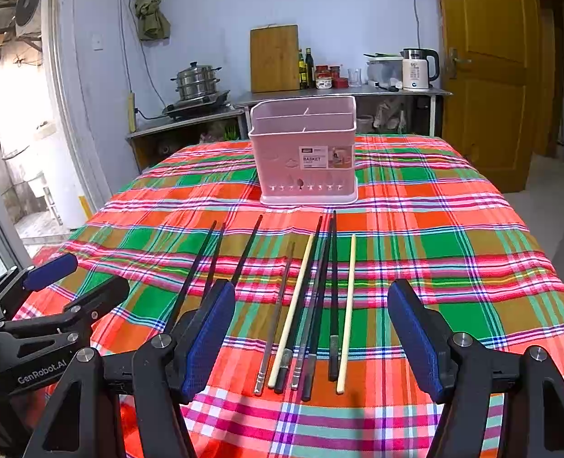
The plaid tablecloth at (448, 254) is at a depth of 0.27 metres.
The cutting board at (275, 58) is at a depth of 1.53 metres.
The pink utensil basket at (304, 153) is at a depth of 0.37 metres.
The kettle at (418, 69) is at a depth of 1.13 metres.
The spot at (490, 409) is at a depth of 0.13 metres.
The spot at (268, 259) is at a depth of 0.32 metres.
